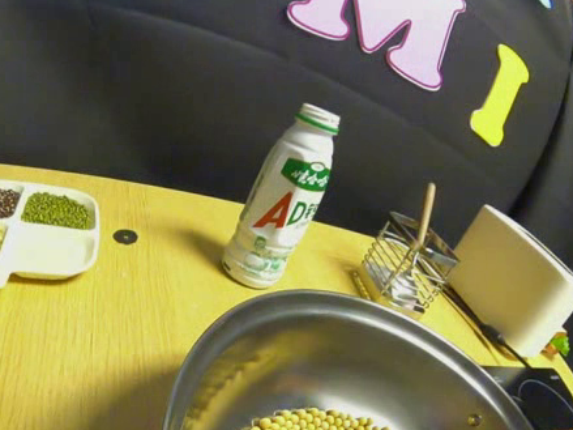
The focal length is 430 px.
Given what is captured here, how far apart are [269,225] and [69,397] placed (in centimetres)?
24.7

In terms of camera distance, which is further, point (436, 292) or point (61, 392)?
point (436, 292)

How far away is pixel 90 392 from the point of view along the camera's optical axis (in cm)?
20.7

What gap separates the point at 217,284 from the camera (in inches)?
15.41

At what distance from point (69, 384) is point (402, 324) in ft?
0.732

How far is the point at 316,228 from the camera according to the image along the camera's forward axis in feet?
2.163

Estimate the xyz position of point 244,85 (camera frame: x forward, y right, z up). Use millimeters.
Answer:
(629, -47, 228)

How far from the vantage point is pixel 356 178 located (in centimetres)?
79.7

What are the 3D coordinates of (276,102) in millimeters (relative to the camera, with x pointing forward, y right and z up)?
(664, -3, 205)

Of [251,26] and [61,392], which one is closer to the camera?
[61,392]

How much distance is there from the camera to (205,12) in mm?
552

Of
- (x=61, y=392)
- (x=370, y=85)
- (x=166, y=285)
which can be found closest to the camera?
(x=61, y=392)

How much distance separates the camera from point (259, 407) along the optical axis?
0.215 meters

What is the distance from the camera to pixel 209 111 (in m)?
0.619

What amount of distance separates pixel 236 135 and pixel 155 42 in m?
0.204

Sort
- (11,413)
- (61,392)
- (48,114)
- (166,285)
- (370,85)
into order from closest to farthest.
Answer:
(11,413) < (61,392) < (166,285) < (48,114) < (370,85)

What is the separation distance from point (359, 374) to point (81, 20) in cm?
55.8

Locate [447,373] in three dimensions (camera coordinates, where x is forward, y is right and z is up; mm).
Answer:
(269, 126, -112)

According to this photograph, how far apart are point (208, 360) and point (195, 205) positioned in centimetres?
40.2

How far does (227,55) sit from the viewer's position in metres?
0.597

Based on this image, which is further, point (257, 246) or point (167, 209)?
point (167, 209)

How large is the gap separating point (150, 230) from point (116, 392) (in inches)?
9.72

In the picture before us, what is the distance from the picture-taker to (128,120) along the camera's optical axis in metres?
0.563
